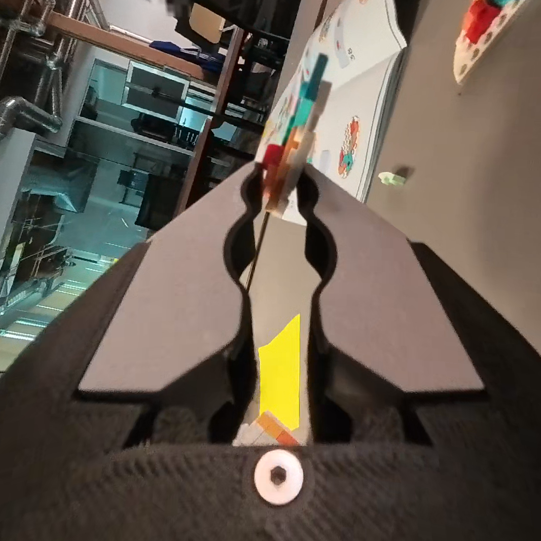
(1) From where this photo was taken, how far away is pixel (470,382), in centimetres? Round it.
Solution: 7cm from the camera.
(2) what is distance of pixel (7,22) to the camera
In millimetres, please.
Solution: Around 3985mm.
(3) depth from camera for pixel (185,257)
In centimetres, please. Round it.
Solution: The depth is 9cm.
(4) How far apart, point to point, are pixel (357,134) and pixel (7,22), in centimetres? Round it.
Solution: approx 541cm
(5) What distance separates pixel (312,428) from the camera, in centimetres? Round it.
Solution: Maybe 25cm.
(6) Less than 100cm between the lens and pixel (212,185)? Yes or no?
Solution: no
